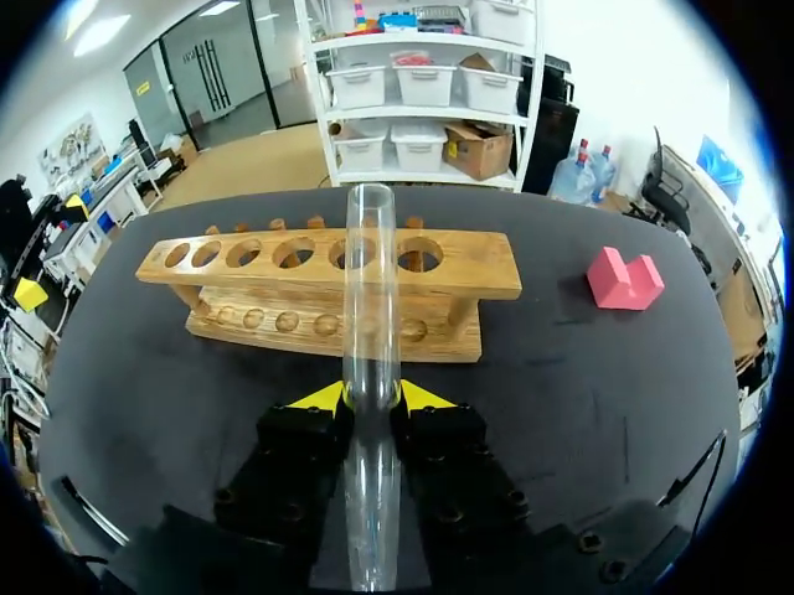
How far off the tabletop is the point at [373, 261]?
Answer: It's 0.092 m up.
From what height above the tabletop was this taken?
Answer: The camera is at 0.167 m.
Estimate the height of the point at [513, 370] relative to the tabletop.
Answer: Its height is 0.000 m.
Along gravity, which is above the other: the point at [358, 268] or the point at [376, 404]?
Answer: It's the point at [358, 268].
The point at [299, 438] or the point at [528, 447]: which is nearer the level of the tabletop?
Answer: It's the point at [528, 447].
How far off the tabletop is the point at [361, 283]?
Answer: Its height is 0.089 m.
